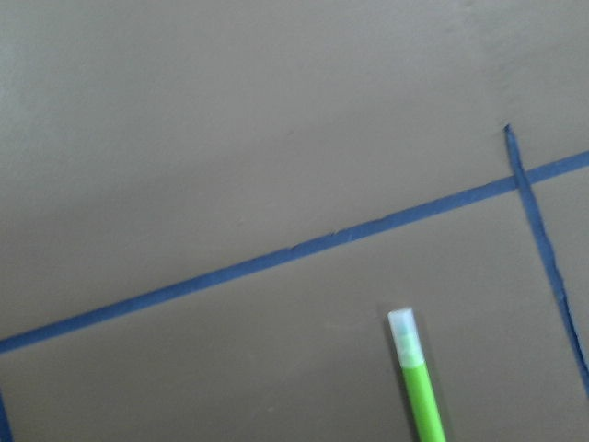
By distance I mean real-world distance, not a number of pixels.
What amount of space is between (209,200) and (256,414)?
0.509ft

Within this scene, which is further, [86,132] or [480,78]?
[86,132]

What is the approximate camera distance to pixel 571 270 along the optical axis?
0.934ft

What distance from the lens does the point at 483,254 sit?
291 mm

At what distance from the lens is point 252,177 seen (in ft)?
1.015

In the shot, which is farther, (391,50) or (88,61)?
(88,61)

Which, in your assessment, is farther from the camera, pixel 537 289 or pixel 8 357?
pixel 8 357

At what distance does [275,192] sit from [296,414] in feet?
0.510

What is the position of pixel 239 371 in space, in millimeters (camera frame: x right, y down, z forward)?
(-39, 104, 302)

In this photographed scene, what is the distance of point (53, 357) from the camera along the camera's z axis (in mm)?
315

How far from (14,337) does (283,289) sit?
0.679 feet

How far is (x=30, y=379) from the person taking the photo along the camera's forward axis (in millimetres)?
316

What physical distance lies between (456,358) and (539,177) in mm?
135

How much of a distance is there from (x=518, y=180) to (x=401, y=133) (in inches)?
3.35

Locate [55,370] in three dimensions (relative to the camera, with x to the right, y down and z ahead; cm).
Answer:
(-17.7, 10.9, 31.5)

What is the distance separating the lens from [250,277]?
30.5 cm

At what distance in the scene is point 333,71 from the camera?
0.308 meters

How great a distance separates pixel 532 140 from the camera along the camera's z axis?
292mm

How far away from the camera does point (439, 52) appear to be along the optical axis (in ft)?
0.991

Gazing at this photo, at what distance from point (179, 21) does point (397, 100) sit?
17.3 centimetres

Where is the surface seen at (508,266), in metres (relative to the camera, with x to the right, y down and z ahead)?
(0.144, 0.029, 0.289)
